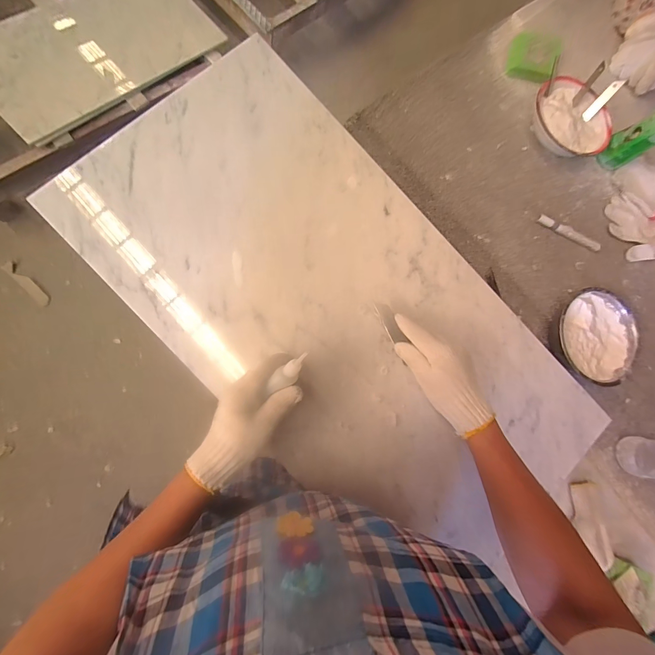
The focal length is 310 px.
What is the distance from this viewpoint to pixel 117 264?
0.403 m

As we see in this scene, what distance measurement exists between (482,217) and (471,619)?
573 millimetres

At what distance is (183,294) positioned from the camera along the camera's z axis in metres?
0.408

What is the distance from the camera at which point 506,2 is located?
60.70 inches

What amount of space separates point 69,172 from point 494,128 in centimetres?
71.9

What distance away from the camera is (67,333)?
103.8 centimetres

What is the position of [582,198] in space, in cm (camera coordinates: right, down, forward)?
(52.4, -26.5, 63.4)

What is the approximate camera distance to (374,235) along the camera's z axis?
1.490 ft

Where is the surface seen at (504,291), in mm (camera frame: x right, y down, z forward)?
(318, -65, 553)

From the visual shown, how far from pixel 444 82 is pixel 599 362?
58.5cm

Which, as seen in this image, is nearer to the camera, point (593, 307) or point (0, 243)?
point (593, 307)

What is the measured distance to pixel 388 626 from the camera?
0.163 m

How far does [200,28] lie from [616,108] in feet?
4.433

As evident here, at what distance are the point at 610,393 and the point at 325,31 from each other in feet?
6.254

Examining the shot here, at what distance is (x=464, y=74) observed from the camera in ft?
1.963

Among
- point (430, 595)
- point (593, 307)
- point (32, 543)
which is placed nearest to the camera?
point (430, 595)

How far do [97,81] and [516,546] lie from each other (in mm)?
1489

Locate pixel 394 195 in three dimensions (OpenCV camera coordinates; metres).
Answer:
(0.101, -0.199, 0.464)

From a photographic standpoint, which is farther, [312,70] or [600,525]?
[312,70]

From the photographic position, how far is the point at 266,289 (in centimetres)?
42.2

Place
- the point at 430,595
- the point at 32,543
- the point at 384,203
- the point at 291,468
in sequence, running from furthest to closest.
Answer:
the point at 32,543
the point at 384,203
the point at 291,468
the point at 430,595

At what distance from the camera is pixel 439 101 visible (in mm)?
579

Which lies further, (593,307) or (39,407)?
(39,407)
